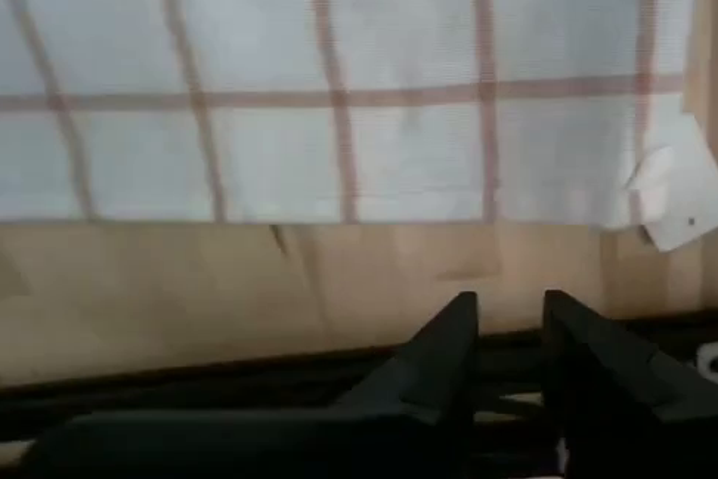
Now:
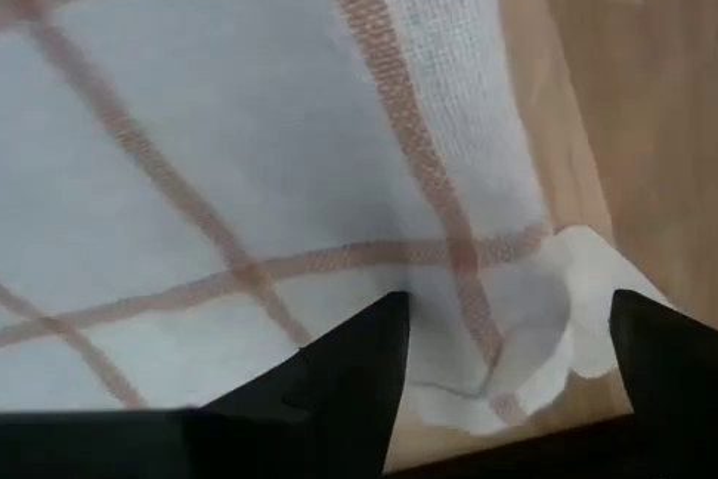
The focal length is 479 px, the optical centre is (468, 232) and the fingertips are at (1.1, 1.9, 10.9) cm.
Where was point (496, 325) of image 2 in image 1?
[644, 143]
